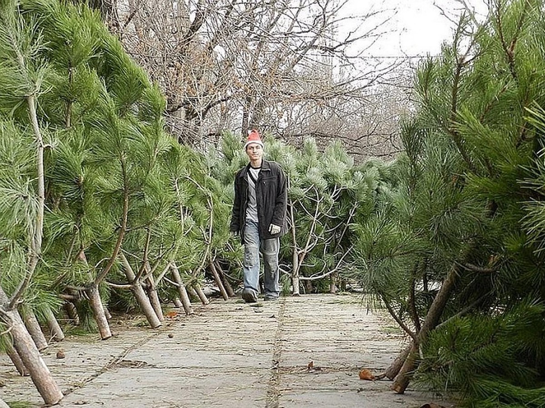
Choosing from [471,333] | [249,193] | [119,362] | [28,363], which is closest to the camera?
[471,333]

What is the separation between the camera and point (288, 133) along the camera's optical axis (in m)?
13.4

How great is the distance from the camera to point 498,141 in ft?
6.18

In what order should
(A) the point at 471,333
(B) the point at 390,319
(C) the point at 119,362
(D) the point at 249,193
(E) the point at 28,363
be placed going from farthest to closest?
(D) the point at 249,193, (B) the point at 390,319, (C) the point at 119,362, (E) the point at 28,363, (A) the point at 471,333

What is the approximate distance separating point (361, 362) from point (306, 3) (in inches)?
320

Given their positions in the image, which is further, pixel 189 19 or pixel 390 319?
pixel 189 19

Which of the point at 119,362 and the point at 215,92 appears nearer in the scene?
the point at 119,362

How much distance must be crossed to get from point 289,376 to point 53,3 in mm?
2097

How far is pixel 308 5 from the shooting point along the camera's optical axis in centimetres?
1038

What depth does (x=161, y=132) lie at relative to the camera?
379 centimetres

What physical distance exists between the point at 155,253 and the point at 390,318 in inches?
79.2

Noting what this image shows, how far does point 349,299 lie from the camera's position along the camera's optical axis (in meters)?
7.62

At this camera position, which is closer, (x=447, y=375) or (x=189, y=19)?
(x=447, y=375)

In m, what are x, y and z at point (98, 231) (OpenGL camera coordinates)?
(-1.00, -0.16, -3.85)

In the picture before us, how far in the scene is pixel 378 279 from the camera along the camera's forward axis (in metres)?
2.45

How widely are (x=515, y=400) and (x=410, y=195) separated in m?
1.01

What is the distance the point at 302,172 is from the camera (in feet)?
29.3

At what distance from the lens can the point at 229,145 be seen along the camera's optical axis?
9.05m

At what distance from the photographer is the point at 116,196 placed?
3684 mm

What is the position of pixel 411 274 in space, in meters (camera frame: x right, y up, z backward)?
(0.52, -0.26, -2.51)

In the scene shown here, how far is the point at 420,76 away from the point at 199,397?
150cm

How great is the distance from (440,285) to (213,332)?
96.5 inches

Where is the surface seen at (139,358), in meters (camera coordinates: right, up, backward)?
(-0.73, -0.85, -3.64)
